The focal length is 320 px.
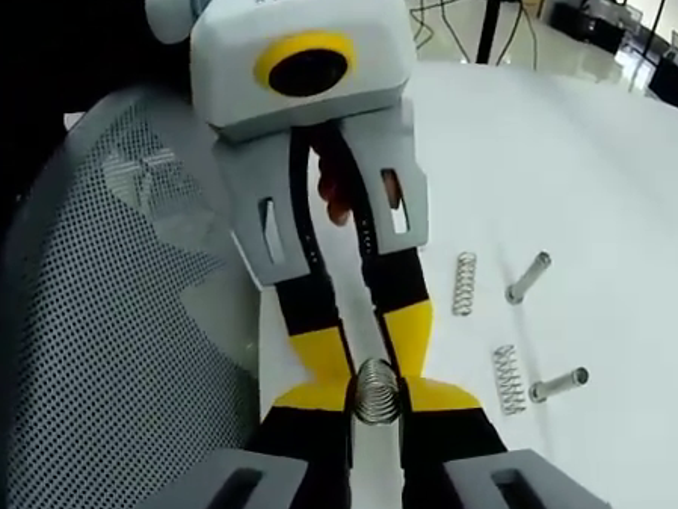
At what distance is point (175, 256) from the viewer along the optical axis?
0.688 ft

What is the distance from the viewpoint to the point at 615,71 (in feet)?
6.772

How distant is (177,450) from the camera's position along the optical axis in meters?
0.157

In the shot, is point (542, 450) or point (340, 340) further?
point (542, 450)

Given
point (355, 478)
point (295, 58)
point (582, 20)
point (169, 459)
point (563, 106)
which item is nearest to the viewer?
point (295, 58)

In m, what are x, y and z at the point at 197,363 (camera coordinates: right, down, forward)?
(-0.101, 0.077, 0.202)

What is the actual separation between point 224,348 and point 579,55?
13.014 feet

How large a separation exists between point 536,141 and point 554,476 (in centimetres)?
41.9

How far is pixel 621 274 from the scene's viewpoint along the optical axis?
229mm

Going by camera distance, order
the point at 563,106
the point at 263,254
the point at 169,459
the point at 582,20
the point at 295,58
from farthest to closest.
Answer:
1. the point at 582,20
2. the point at 563,106
3. the point at 169,459
4. the point at 263,254
5. the point at 295,58

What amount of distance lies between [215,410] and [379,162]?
197mm

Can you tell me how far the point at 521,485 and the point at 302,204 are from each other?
0.401ft

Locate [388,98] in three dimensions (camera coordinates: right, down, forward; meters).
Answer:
(0.018, -0.057, 0.107)

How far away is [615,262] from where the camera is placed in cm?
23.7

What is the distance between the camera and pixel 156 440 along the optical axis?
0.149 m

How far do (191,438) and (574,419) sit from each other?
27.3 centimetres

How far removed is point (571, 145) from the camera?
0.338m

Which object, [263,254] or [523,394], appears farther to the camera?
[523,394]

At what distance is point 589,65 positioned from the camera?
2063mm

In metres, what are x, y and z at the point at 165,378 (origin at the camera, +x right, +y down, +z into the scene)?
(-0.113, 0.080, 0.173)

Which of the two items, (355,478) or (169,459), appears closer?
(169,459)

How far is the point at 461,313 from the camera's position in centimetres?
23.0

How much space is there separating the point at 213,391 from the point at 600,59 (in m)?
4.314
